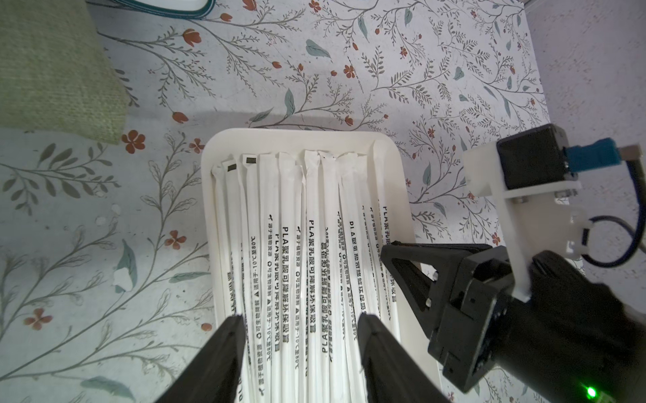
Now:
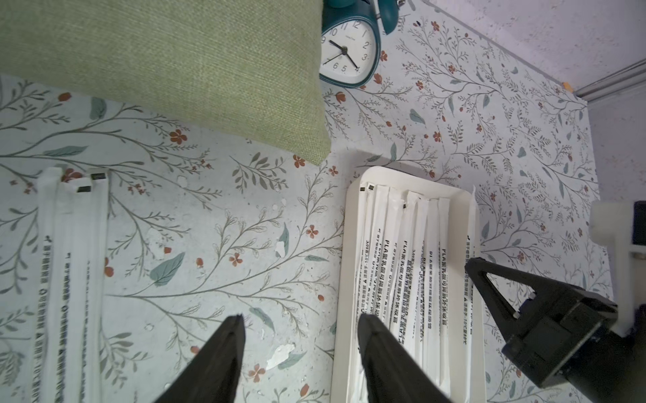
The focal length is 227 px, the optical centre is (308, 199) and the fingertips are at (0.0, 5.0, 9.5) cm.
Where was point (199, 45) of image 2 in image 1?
out of view
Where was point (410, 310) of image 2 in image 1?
[335, 305]
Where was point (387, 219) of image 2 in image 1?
[281, 198]
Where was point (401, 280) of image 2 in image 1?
[313, 275]
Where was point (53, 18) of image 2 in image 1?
out of view
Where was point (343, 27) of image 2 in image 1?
out of view
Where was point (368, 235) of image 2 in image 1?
[255, 228]
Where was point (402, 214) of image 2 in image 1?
[301, 186]
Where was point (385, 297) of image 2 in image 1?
[295, 303]
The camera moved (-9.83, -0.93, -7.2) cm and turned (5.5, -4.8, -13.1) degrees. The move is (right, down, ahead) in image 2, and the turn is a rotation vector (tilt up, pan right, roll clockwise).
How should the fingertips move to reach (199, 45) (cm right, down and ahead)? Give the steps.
Same point in image 1: out of view, so can't triangulate
Estimated depth ≈ 13.7 cm
Right of the camera ≈ -6.6 cm
Down from the camera ≈ -8.8 cm
Offset = (right, down, depth) - fingertips = (-6.6, -8.8, 13.7) - (0.0, 5.0, 9.5) = (-6.6, -13.8, 4.2) cm
Between the fingers? no
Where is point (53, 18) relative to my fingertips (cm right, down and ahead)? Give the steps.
Same point in image 1: out of view, so can't triangulate
Estimated depth ≈ 11.6 cm
Right of the camera ≈ -13.1 cm
Down from the camera ≈ -8.8 cm
Offset = (right, down, depth) - fingertips = (-13.1, -8.8, 11.6) - (0.0, 5.0, 9.5) = (-13.1, -13.8, 2.1) cm
Between the fingers? no
